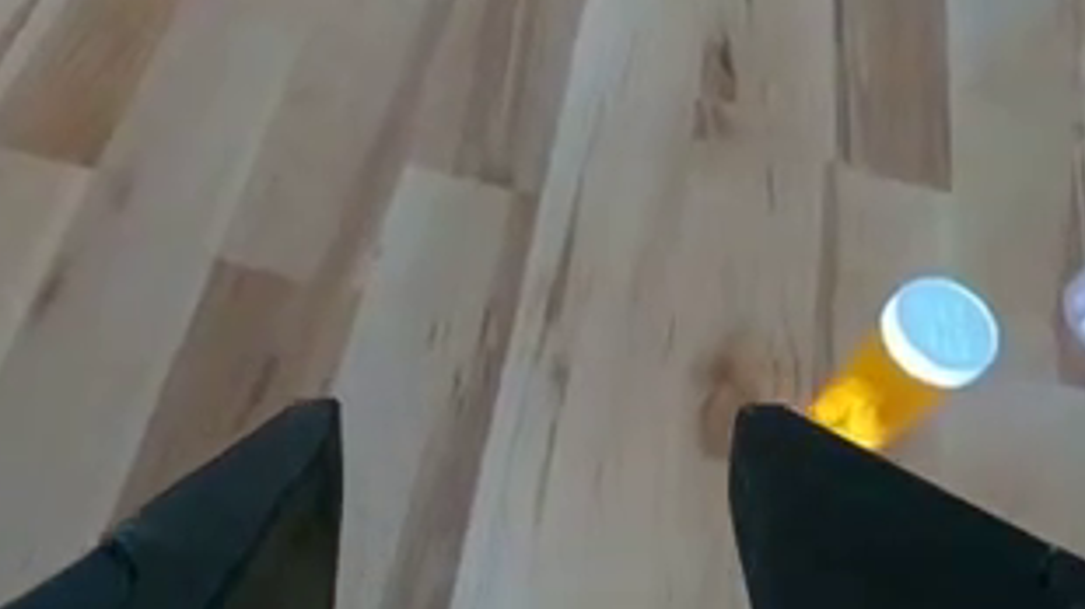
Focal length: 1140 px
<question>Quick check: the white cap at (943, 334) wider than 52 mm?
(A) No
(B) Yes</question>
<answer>(A) No</answer>
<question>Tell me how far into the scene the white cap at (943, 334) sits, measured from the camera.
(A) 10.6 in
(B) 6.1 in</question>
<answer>(A) 10.6 in</answer>
